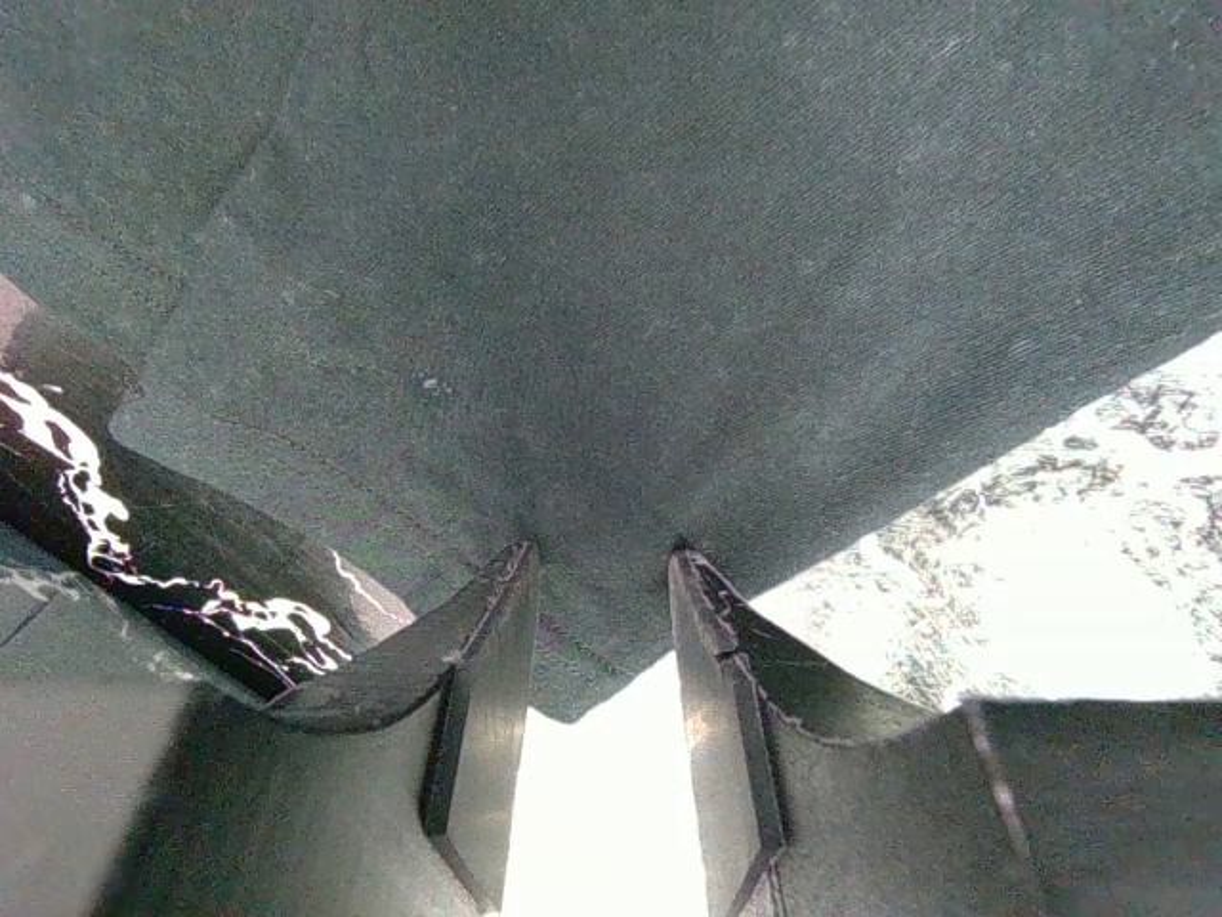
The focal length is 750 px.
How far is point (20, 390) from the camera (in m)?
0.165
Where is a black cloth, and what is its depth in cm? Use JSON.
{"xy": [596, 281], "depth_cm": 12.0}
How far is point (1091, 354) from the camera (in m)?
0.109
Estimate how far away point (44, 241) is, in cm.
13.7
